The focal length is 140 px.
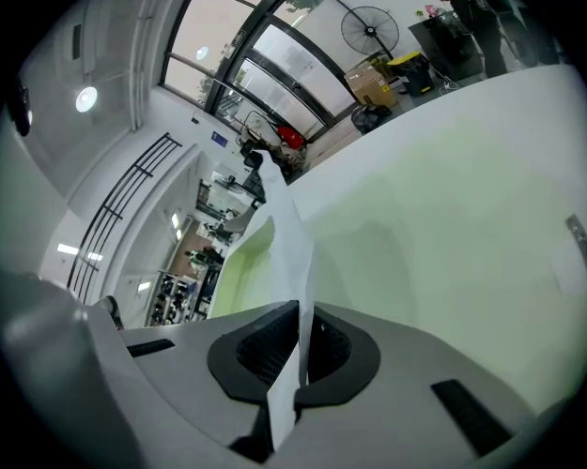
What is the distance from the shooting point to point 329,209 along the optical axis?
219 mm

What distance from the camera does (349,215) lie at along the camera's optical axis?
0.18 meters

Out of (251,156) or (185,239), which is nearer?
(251,156)

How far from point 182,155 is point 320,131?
3512 mm

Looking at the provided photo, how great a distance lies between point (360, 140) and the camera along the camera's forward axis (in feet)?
0.77

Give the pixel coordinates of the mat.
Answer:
[414,247]

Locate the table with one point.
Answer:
[481,115]

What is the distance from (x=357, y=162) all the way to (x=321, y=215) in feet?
0.36

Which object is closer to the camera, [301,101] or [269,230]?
[269,230]

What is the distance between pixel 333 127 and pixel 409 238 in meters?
3.31

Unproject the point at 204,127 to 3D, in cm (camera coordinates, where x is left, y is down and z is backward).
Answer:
(220.8, -261.0, -265.3)

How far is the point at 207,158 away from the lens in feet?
11.44

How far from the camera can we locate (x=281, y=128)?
2.46 meters

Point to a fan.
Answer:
(370, 32)

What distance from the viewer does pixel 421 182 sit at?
11.6 centimetres

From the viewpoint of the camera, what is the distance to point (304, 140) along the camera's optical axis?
2.92m

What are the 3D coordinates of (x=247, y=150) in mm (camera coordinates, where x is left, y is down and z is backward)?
(750, -1349, -2035)

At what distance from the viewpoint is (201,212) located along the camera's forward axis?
18.935ft

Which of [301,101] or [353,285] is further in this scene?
[301,101]

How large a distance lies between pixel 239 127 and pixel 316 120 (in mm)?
1917
